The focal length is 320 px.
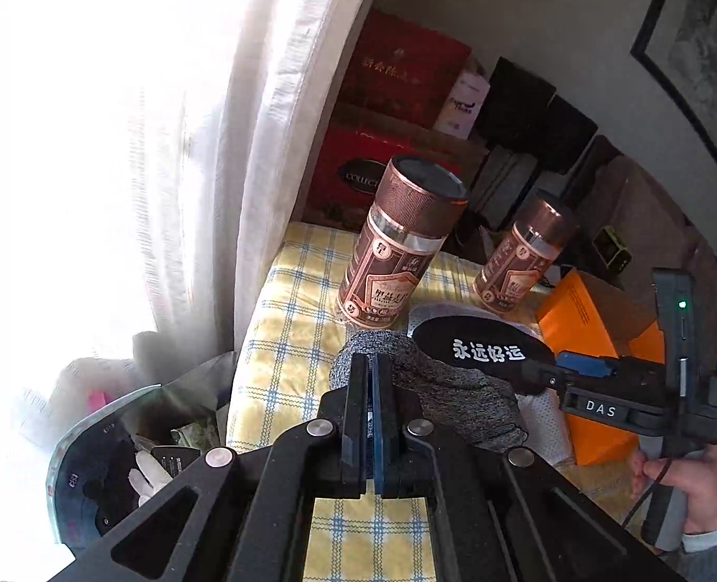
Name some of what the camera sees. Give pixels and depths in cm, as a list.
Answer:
- grey sock (455, 394): 16.3 cm

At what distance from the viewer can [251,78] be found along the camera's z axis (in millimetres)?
245

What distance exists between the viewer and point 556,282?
0.85 meters

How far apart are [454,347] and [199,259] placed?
11.24 inches

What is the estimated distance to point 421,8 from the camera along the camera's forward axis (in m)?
0.65

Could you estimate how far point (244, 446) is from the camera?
207 mm

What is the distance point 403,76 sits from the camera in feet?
1.72

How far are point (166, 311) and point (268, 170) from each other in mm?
236

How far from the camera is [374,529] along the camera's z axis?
0.607 feet

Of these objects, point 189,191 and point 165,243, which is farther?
point 165,243

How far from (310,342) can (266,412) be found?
0.08 metres

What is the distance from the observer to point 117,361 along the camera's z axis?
308 mm

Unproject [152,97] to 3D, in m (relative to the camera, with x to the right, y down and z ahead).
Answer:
(-0.155, -0.143, 0.172)

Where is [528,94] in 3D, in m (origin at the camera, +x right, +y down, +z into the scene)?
(0.412, -0.477, 0.600)

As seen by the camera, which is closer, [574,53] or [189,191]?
[189,191]

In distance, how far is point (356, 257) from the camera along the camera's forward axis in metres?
0.27

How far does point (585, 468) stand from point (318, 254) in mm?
402

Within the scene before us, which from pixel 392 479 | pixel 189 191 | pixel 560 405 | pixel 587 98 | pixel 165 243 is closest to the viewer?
pixel 392 479
